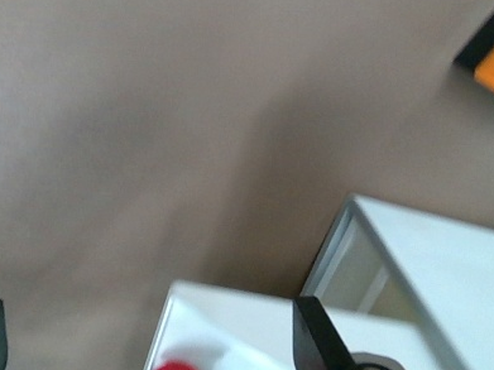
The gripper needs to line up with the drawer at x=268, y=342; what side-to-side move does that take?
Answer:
Right by 6.1 cm.
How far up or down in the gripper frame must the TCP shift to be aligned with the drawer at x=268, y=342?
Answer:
Down by 7.2 cm.
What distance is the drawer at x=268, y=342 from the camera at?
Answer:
27.2 cm.
